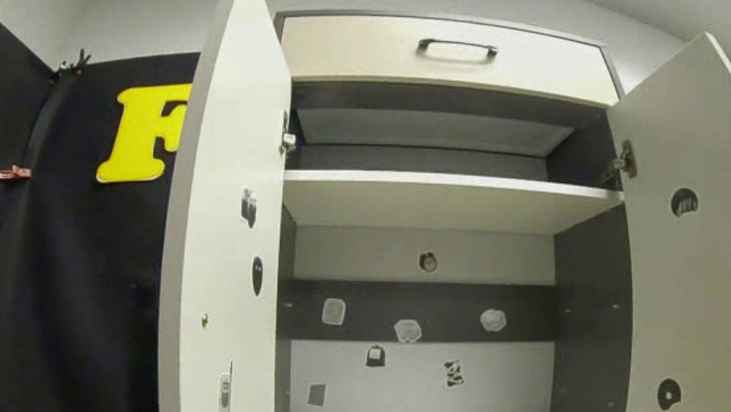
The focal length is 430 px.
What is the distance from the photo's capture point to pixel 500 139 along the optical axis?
2.508ft

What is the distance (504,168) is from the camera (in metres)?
0.834

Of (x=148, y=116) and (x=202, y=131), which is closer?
(x=202, y=131)

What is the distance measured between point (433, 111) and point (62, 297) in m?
0.888

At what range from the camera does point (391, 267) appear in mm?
790

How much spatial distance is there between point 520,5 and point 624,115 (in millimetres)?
1071

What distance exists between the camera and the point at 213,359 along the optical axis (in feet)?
0.834

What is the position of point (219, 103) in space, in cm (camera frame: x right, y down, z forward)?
(-10.2, -8.8, 28.7)

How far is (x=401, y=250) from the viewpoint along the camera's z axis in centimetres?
80.0

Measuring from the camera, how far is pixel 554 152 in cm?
77.7

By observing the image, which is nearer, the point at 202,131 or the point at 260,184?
the point at 202,131

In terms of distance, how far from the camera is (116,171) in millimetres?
900

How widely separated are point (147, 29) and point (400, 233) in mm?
1194

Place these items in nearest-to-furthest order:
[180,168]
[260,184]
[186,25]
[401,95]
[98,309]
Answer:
[180,168], [260,184], [401,95], [98,309], [186,25]

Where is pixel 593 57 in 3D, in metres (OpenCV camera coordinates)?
(0.368, -0.298, 0.587)

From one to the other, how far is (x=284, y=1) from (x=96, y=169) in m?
0.919

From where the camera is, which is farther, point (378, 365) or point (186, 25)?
point (186, 25)

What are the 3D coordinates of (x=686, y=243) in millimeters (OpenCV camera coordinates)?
(367, 23, 382)

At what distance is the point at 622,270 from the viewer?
0.522 metres

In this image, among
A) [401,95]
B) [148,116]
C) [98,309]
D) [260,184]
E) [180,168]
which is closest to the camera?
[180,168]

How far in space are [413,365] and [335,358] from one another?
5.82 inches

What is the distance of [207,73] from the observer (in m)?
0.270

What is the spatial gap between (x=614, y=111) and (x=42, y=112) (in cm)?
132.3
